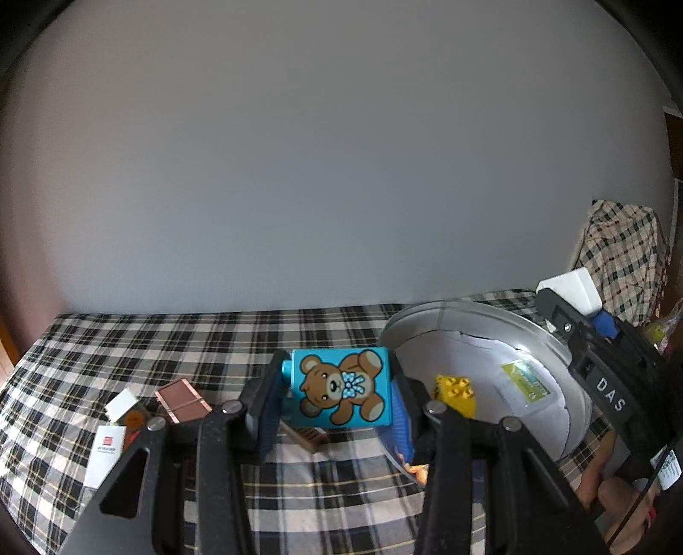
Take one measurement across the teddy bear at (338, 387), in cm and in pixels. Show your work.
Physical size ~ 2.9 cm
Edges: (301, 390), (375, 386)
Size in pixels = sqrt((375 - 301)**2 + (390 - 386)**2) = 74 px
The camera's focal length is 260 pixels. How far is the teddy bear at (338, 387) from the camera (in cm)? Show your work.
Distance from the camera = focal length * physical size / size in pixels = 260 * 2.9 / 74 = 10.2 cm
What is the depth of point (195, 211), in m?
0.340
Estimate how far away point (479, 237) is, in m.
0.437
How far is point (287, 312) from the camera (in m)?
0.429
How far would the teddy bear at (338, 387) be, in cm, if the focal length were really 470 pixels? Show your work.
Distance from the camera = focal length * physical size / size in pixels = 470 * 2.9 / 74 = 18.4 cm
